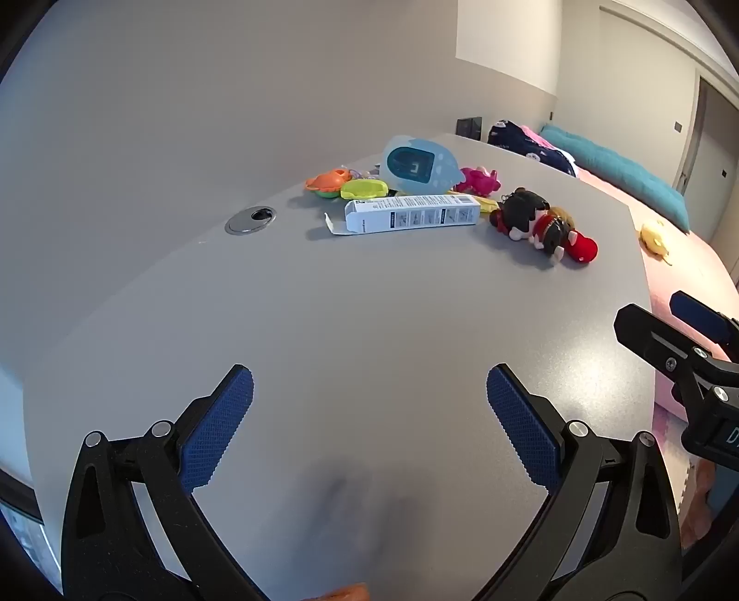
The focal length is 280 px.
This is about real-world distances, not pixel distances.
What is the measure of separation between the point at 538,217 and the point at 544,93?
2.03 metres

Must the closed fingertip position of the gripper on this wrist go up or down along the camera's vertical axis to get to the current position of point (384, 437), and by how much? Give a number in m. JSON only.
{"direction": "down", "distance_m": 0.046}

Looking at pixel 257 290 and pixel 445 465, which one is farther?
pixel 257 290

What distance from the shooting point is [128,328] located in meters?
0.20

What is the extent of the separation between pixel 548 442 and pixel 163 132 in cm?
37.0

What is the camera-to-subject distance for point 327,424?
155mm

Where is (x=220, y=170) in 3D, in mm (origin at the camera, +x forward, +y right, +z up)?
(287, -181, 152)

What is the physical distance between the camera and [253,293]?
231mm

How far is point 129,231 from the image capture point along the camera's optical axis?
8.84 inches

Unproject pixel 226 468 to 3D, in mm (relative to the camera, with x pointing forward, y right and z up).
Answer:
(130, -85, -101)

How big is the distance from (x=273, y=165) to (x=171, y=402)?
316 mm

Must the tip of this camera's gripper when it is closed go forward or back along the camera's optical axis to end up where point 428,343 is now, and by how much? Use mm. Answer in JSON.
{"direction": "forward", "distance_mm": 65}

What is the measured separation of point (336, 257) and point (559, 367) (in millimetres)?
214

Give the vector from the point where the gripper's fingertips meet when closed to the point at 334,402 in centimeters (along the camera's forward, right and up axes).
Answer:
(3.5, -2.2, -3.0)

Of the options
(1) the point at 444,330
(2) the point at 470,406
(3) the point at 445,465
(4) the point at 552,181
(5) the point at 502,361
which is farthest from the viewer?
(4) the point at 552,181

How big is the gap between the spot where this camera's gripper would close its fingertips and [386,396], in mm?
47

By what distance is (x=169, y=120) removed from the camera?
20.1 cm

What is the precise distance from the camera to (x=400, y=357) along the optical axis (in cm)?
18.8

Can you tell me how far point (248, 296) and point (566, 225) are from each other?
32.1 centimetres

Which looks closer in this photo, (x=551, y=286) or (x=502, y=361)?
(x=502, y=361)

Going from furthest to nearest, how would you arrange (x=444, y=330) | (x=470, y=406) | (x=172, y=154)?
(x=172, y=154)
(x=444, y=330)
(x=470, y=406)

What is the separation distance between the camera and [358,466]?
0.14 meters

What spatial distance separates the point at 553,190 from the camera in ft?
1.36

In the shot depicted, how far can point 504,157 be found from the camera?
20.57 inches

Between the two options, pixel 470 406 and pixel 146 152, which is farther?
pixel 146 152

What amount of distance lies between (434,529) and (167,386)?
7.84 inches

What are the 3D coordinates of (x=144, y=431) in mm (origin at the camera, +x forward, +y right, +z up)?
(137, -159, -95)
